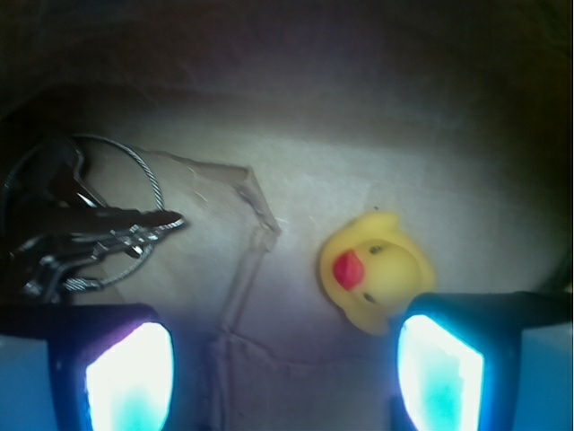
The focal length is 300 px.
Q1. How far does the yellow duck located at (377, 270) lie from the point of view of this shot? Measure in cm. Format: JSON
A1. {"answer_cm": 7.5}

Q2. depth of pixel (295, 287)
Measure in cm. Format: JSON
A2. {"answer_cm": 9.6}

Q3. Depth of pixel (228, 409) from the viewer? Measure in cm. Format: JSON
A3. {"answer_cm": 9.1}

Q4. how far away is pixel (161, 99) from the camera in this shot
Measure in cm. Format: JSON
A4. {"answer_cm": 9.2}

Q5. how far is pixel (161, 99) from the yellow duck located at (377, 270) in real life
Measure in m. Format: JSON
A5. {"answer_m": 0.082}

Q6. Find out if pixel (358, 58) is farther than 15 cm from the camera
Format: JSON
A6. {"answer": false}

